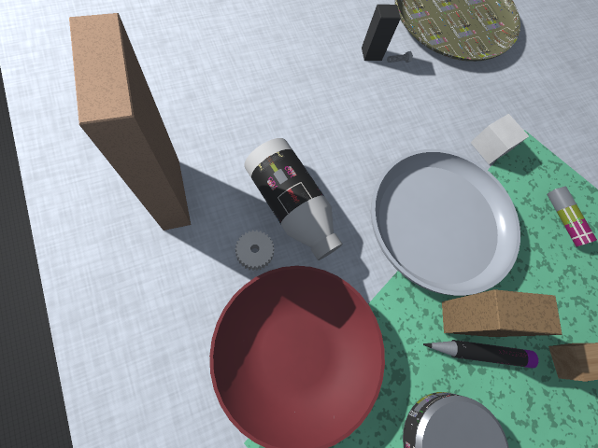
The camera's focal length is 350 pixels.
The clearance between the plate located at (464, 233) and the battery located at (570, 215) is 7 centimeters.
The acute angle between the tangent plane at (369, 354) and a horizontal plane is 51°.
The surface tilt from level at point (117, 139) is 90°.
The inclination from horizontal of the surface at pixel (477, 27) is 0°.
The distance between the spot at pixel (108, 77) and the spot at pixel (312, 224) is 20 centimeters.
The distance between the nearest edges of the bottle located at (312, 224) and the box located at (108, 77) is 7 centimeters.
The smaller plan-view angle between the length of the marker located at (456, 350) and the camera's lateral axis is 7°.
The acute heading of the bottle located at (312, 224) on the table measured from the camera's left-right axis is 58°.
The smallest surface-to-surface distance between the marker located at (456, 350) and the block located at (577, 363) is 3 centimeters.
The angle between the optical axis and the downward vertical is 20°.
